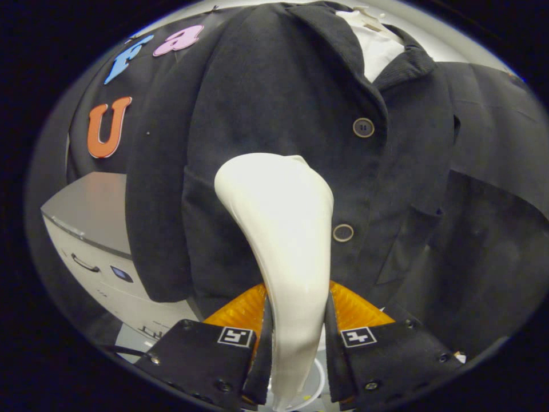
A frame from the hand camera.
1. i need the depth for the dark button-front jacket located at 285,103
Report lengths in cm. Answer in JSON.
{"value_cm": 13.8}
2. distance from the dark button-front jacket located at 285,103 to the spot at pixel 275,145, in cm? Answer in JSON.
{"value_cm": 4.7}
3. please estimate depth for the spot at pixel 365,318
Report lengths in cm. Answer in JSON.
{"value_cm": 7.3}
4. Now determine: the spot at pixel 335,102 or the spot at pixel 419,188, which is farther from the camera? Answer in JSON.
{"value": "spot at pixel 419,188"}
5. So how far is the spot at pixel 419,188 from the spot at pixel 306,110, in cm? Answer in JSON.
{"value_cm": 16.3}
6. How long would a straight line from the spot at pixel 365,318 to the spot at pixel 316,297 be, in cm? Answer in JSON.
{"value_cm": 3.5}
